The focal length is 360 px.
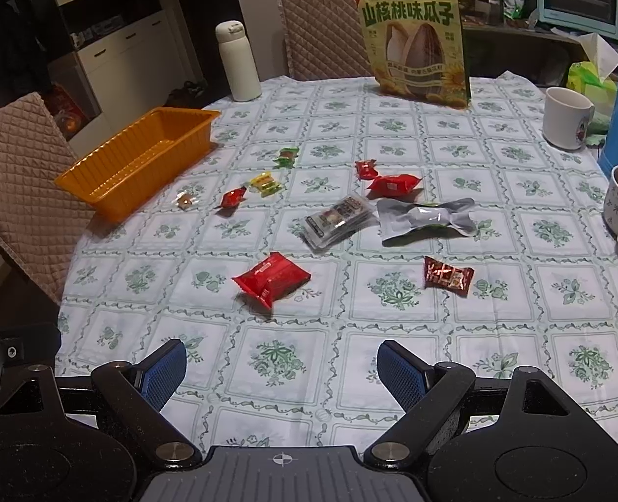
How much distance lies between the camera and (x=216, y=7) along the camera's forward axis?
2648 mm

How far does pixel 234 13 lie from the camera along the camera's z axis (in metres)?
2.665

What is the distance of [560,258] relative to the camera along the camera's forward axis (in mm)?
344

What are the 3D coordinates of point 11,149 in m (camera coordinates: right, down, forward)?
(-0.840, -0.300, 0.766)

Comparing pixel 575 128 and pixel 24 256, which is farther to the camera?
pixel 24 256

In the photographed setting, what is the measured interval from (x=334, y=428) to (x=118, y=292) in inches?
12.11

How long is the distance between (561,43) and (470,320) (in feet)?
4.242

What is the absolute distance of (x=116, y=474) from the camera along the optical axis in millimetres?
45

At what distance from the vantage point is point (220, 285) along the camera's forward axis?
0.393 meters

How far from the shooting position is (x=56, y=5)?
58.28 inches

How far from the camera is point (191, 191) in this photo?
0.542 m

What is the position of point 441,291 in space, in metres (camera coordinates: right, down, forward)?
(0.131, 0.040, 0.346)

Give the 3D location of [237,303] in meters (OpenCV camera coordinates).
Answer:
(-0.073, 0.054, 0.373)

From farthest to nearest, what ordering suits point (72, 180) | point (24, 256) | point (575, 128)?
point (24, 256) > point (72, 180) > point (575, 128)

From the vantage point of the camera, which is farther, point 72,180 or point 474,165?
point 72,180

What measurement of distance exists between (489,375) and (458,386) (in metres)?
0.240

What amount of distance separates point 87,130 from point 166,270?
213.3 centimetres

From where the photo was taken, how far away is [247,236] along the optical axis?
44.6 cm

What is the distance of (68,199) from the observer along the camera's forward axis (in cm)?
97.5

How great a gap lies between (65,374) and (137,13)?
3.105m

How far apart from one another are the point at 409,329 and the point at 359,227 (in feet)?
0.474

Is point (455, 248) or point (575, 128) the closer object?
point (455, 248)

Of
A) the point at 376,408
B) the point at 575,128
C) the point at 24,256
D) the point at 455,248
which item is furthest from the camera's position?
the point at 24,256
